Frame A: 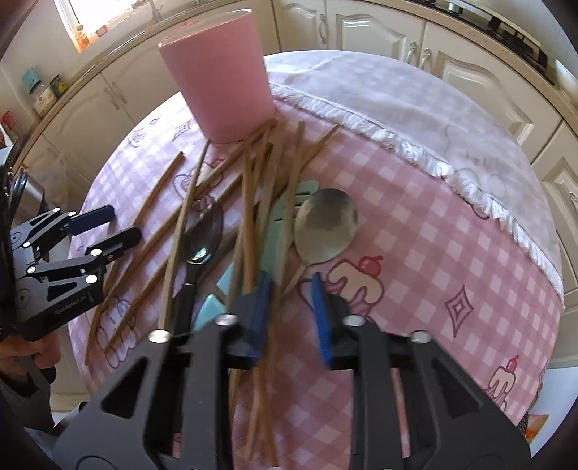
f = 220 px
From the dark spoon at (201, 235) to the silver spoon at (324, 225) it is 8 centimeters.
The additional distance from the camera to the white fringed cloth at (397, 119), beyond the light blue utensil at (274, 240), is 4 centimeters.
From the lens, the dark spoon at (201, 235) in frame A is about 14 centimeters away.
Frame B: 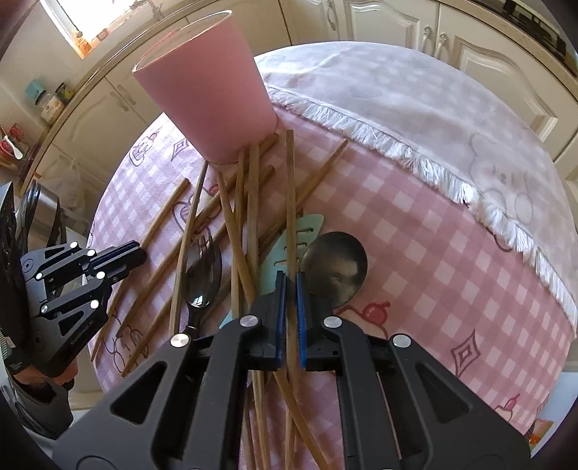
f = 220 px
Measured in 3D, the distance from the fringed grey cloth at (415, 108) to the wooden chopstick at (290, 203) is 14 centimeters.
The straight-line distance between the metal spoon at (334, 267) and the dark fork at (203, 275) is 8 centimeters.
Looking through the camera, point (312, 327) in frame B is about 8 centimeters away.
